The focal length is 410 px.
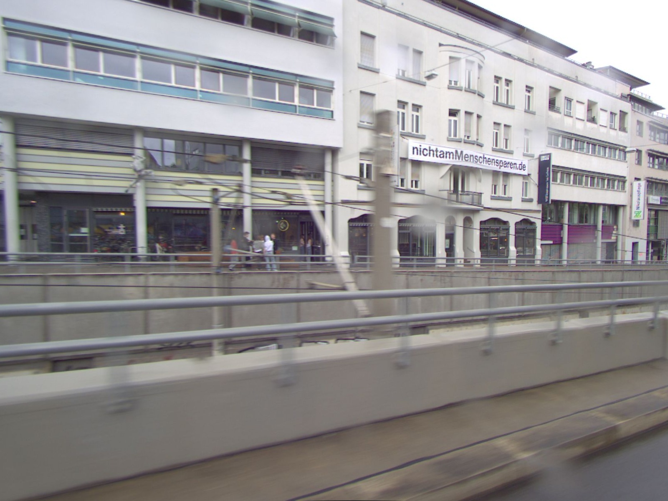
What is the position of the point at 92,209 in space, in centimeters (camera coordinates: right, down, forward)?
(-1147, -186, 2024)

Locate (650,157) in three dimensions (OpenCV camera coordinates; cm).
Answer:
(3743, -1058, 4670)

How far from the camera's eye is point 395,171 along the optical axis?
11.5ft

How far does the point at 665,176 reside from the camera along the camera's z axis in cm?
4891

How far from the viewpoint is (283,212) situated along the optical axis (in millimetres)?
25623

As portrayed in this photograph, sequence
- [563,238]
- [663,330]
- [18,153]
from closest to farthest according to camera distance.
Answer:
1. [663,330]
2. [18,153]
3. [563,238]

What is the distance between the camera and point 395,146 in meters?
3.56

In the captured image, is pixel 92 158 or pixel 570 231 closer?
pixel 92 158

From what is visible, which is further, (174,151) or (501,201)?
(501,201)

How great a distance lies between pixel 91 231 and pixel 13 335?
40.7 ft

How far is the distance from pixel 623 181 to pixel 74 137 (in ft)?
160

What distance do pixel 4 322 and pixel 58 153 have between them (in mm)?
12473

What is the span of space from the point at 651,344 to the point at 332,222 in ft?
65.3

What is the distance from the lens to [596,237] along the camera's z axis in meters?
40.8

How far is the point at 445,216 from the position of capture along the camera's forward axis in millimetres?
29826

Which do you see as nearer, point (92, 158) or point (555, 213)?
point (92, 158)

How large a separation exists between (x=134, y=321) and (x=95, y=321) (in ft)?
2.54

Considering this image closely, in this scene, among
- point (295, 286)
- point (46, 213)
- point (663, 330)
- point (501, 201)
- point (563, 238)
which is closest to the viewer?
point (663, 330)

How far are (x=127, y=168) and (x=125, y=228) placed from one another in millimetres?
2908

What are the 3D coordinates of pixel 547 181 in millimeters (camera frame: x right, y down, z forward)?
(17788, -5536, 33360)

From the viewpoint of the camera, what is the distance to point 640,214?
45777 millimetres

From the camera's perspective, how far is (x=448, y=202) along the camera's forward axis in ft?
91.8

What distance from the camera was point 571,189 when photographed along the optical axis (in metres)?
37.3
